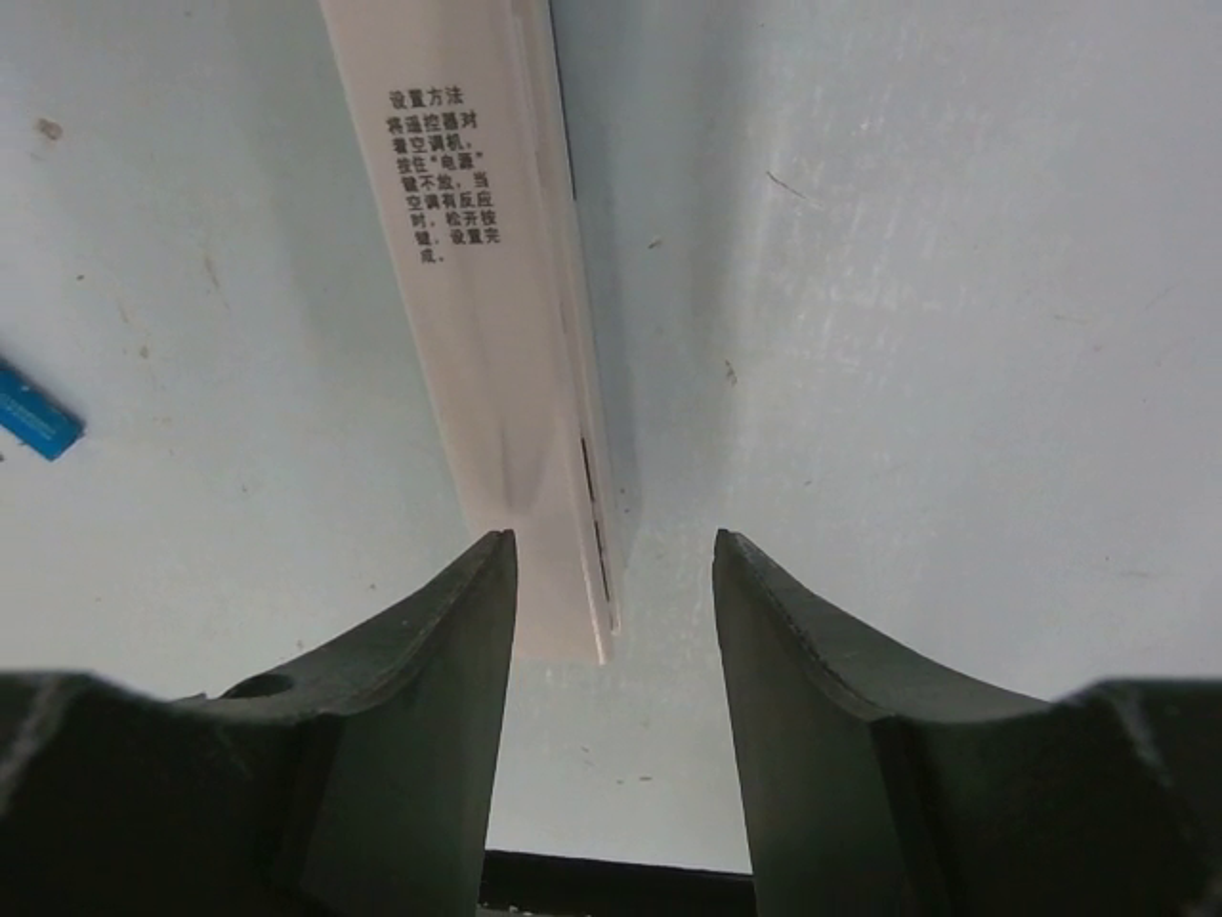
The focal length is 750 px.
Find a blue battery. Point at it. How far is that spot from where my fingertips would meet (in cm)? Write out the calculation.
Where the fingertips would meet: pixel (613, 548), depth ≈ 14.9 cm
Blue battery: pixel (31, 415), depth ≈ 17.4 cm
Ahead = object depth - fingertip depth = 17.4 - 14.9 = 2.5 cm
Right of the fingertips ≈ -13.8 cm
Down from the fingertips ≈ -2.8 cm
Total distance = sqrt(ahead^2 + right^2 + down^2) = sqrt(2.5^2 + (-13.8)^2 + (-2.8)^2) = 14.3 cm
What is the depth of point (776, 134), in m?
0.137
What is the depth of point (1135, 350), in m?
0.155
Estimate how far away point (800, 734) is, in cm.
7.9
